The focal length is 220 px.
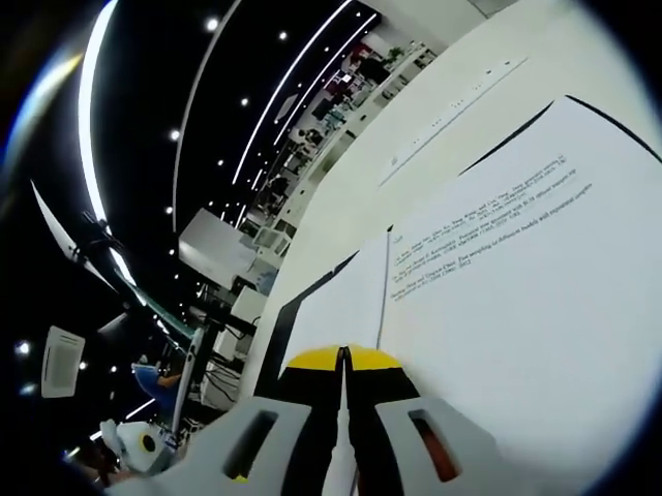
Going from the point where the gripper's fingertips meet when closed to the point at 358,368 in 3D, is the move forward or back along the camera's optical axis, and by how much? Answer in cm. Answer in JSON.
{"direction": "back", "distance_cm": 3.9}

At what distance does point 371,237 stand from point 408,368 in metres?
0.167

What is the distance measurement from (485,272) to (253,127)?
18.351 ft

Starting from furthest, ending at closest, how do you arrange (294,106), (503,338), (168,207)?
(294,106) > (168,207) > (503,338)

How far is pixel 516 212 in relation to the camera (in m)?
0.087

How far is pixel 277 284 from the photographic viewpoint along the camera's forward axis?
586 mm

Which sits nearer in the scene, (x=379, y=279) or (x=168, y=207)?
(x=379, y=279)

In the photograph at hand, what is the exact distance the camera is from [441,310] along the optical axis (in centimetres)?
10.7

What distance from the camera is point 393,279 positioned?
6.30 inches

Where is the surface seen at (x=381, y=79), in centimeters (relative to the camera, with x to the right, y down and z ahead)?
(79.0, -325.9, 308.6)

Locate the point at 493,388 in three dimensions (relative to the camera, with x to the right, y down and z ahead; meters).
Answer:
(0.061, 0.053, 0.057)

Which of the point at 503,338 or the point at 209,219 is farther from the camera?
the point at 209,219

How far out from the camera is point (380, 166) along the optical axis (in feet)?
1.187

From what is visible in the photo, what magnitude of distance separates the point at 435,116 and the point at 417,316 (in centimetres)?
30.6

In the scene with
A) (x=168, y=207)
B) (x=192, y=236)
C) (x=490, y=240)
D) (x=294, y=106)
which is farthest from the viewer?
(x=294, y=106)

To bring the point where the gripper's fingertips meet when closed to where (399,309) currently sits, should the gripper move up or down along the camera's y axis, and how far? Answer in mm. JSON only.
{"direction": "up", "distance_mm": 24}

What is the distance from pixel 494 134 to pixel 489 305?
0.515 ft

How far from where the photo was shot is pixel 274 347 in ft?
1.116

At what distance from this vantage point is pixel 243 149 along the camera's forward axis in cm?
460.3

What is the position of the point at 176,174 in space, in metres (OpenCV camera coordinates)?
(-2.587, -1.256, 2.608)

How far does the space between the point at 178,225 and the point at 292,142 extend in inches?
139.20

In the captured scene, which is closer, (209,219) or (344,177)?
(344,177)

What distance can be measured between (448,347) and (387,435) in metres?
0.060

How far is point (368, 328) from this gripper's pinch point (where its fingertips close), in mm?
36

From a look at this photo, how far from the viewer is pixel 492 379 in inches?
2.37

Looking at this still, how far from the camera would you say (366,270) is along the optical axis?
0.677ft

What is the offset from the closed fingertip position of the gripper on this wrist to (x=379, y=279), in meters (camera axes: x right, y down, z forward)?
(0.029, -0.040, 0.053)
